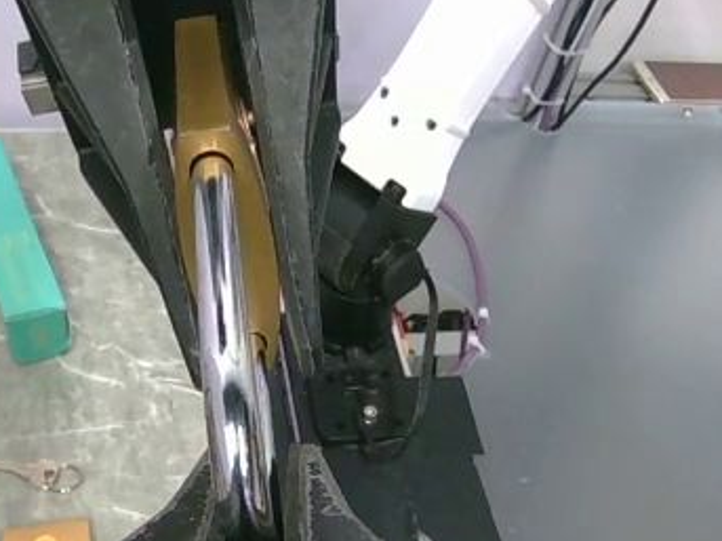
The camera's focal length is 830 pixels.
Q: Is it the case that point (270, 125) lies farther from the camera than point (184, 394)? Return a boolean.
A: False
Q: Point (558, 468) — depth?
A: Around 561 mm.
Q: I need to know: is point (480, 219) over 2000 mm from the camera? Return a boolean.
A: False
Q: Distance of point (485, 529) from the lens?
A: Somewhere near 517 mm.
Q: what is distance of point (228, 379) to the camera
A: Approximately 120 mm.
Q: Let me know the depth of point (718, 299).
A: It's roughly 713 mm from the lens.
Q: Distance between point (270, 125) and point (184, 394) please
A: 425 mm
Q: Judging from the image, how far is point (480, 219) from point (558, 468)?
A: Close to 245 mm.
